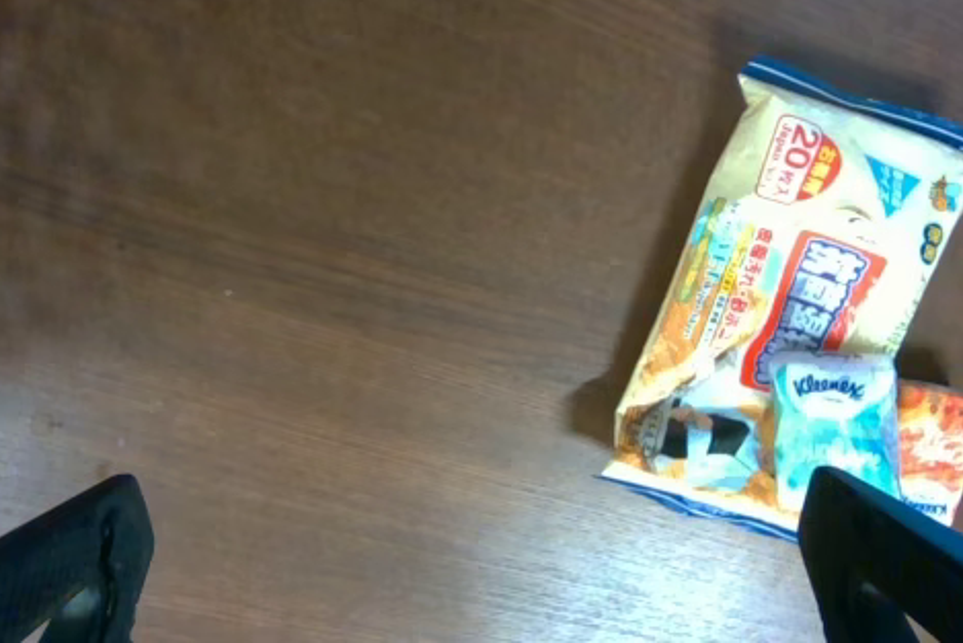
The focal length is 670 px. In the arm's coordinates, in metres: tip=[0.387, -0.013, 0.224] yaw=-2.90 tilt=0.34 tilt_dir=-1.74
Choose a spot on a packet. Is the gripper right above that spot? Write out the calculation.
Packet: at (851, 173)
Spot straight below the gripper: (412, 272)
Offset right in the picture ≈ 0.207 m
Offset up in the picture ≈ 0.050 m
Picture right, in the arm's axes = (cos(yaw), sin(yaw)) = (cos(-2.90), sin(-2.90)) = (-0.971, -0.239)
Picture up, in the arm's axes = (-sin(yaw), cos(yaw)) = (0.239, -0.971)
Move = offset right × picture right + offset up × picture up = 0.207 × (-0.971, -0.239) + 0.050 × (0.239, -0.971) = (-0.189, -0.098) m
Goal = tip + move = (0.387, -0.013) + (-0.189, -0.098) = (0.198, -0.111) m
Length of the move = √((-0.189)² + (-0.098)²) = 0.213 m
Lined up (within 0.02 m)? 0.213 ≥ 0.02, so no
